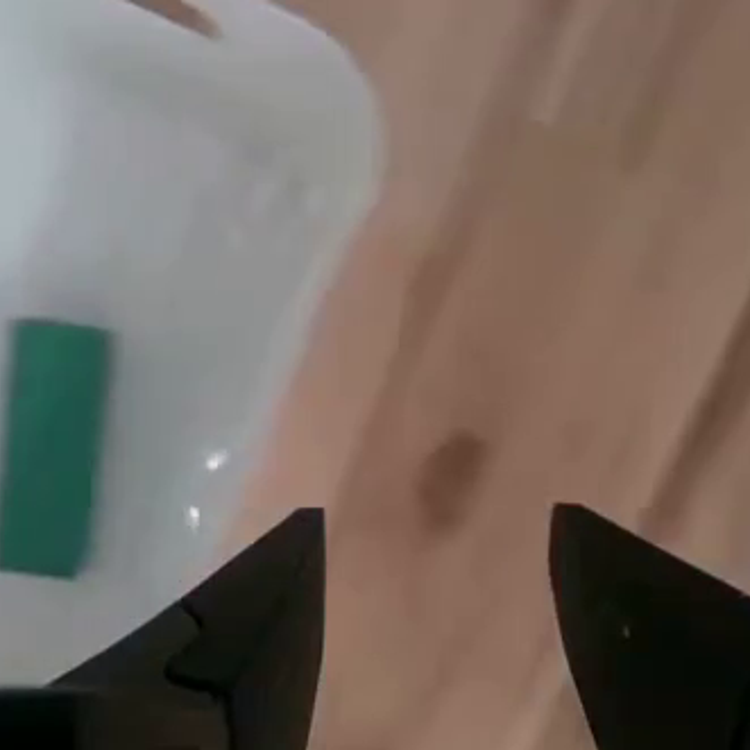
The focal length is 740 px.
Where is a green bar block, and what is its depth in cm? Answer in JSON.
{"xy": [57, 350], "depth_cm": 21.4}
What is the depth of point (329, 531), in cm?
23.1
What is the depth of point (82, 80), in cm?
20.4
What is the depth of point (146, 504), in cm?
22.4
